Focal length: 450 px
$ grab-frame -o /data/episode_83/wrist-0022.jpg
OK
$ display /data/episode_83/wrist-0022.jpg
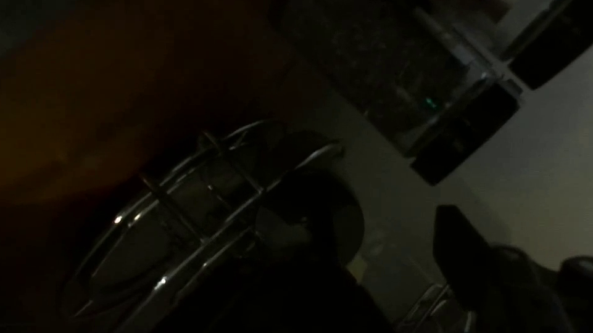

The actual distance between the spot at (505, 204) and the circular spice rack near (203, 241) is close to 23.8 centimetres.
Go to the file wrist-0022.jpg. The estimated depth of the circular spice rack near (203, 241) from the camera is 15.8 centimetres.
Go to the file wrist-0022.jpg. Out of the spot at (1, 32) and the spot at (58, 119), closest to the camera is the spot at (1, 32).
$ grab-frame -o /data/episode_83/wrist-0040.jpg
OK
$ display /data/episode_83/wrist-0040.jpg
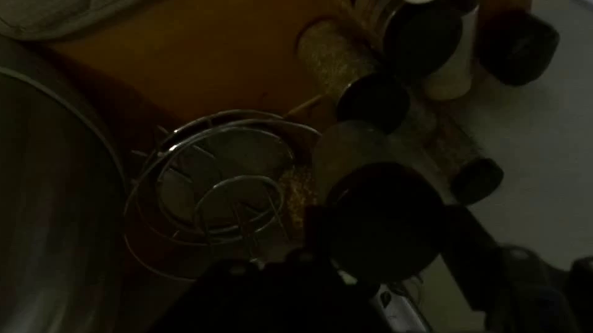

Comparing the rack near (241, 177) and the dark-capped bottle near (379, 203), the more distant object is the rack.
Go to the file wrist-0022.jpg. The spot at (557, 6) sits 12.3 centimetres from the camera.
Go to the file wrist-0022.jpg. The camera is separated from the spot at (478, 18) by 14.0 centimetres.
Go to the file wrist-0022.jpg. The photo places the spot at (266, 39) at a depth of 19.6 centimetres.
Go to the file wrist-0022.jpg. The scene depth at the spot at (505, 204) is 31.5 centimetres.
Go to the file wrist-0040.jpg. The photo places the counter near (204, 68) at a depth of 31.6 centimetres.
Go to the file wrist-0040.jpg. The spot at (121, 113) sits 31.7 centimetres from the camera.
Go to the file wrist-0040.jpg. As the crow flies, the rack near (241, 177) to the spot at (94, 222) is 14.8 centimetres.
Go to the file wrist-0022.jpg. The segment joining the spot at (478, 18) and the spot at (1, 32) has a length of 12.6 centimetres.
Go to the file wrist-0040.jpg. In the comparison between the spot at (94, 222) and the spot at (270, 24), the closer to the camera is the spot at (94, 222).
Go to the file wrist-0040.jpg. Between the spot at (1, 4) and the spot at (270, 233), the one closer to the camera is the spot at (1, 4).
